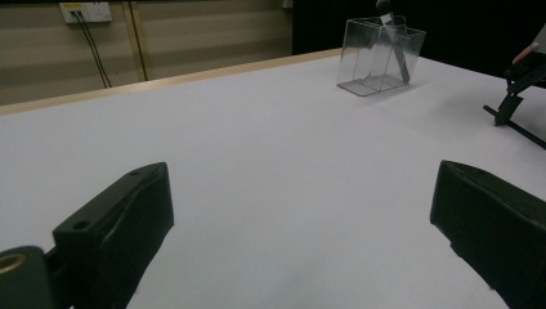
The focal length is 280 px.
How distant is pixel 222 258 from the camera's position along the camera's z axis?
0.618 ft

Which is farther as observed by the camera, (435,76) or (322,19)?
(322,19)

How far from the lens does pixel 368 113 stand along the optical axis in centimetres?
38.1

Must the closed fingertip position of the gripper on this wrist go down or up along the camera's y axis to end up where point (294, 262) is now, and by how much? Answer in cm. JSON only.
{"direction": "down", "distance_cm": 6.5}

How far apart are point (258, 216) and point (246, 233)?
1.8 cm

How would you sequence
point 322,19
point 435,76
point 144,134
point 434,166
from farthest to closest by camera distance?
point 322,19, point 435,76, point 144,134, point 434,166

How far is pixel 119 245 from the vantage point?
0.063 meters

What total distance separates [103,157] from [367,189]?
255 millimetres

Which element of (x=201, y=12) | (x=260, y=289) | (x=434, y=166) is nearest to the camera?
(x=260, y=289)

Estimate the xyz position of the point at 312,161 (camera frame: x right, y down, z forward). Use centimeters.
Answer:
(3.9, 0.7, 28.4)

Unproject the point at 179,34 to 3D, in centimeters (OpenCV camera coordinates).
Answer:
(-48.4, -62.4, 143.5)

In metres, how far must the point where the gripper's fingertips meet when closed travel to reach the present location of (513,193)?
0.067

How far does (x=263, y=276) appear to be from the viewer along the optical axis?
17.9 centimetres

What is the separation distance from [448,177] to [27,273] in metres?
0.104

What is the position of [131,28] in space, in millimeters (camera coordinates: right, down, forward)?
(-655, -585, 1286)

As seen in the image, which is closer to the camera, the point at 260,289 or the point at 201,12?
the point at 260,289

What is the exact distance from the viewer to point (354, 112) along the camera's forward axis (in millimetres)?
382

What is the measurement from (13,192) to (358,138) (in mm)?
332

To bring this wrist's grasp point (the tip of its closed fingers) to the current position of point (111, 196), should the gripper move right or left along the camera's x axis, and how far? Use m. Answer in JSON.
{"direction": "left", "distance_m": 0.049}

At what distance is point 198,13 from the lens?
1.444 metres

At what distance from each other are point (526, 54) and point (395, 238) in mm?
310

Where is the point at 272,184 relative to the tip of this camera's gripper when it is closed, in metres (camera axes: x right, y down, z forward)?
(-0.011, 0.019, 0.138)

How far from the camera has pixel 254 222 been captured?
0.707 feet

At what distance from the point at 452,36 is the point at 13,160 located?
1036 mm

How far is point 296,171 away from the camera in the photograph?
268 mm

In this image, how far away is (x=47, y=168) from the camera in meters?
0.256

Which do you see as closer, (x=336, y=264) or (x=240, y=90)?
(x=336, y=264)
